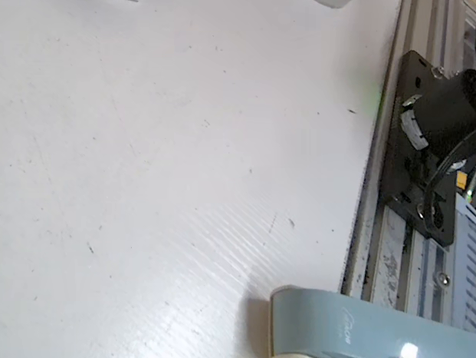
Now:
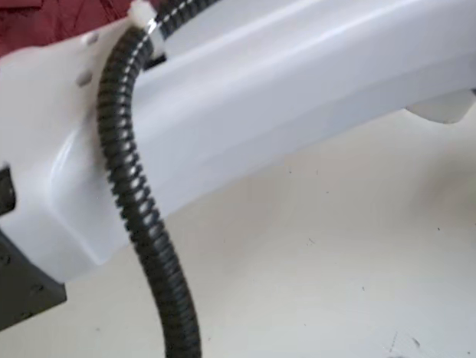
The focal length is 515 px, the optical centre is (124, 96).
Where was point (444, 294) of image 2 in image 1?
[318, 176]
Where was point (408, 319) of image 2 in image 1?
[286, 200]
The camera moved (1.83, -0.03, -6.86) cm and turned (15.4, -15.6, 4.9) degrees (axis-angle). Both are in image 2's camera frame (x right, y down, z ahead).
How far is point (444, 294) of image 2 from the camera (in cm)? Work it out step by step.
Same point in image 1: (318, 176)
Lens distortion: small, but non-square pixels can throw off triangulation
Estimated depth: about 38.5 cm
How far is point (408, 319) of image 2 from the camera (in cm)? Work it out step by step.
Same point in image 1: (286, 200)
Lens distortion: small, but non-square pixels can throw off triangulation
Estimated depth: about 36.6 cm
